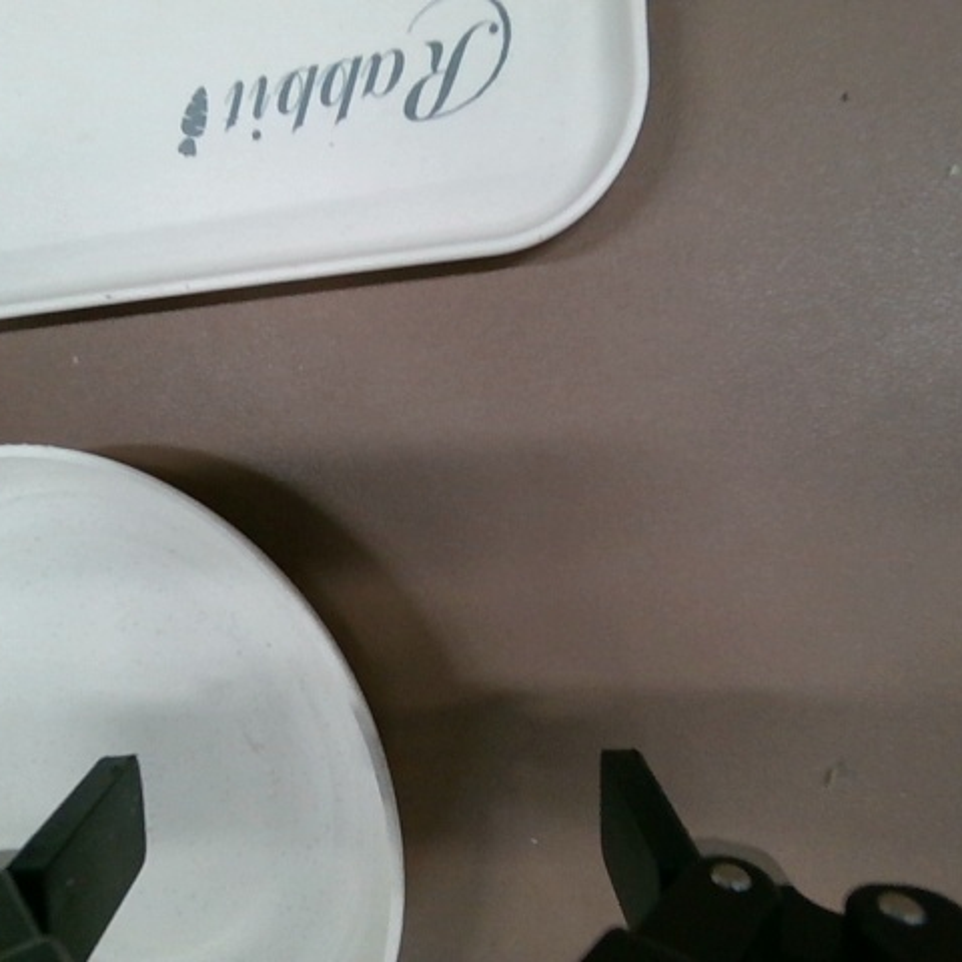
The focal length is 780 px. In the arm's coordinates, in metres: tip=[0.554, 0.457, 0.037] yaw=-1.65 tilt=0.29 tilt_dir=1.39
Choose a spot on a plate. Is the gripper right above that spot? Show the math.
Plate: at (25, 612)
Going straight down, the gripper lands at: (420, 706)
Offset right in the picture ≈ -0.114 m
Offset up in the picture ≈ 0.019 m
Picture right, in the arm's axes = (cos(yaw), sin(yaw)) = (cos(-1.65), sin(-1.65)) = (-0.079, -0.997)
Picture up, in the arm's axes = (-sin(yaw), cos(yaw)) = (0.997, -0.079)
Move = offset right × picture right + offset up × picture up = -0.114 × (-0.079, -0.997) + 0.019 × (0.997, -0.079) = (0.028, 0.112) m
New position = tip + move = (0.554, 0.457) + (0.028, 0.112) = (0.582, 0.569) m
Distance to move = √(0.028² + 0.112²) = 0.115 m
Lined up (within 0.02 m)? 0.115 ≥ 0.02, so no
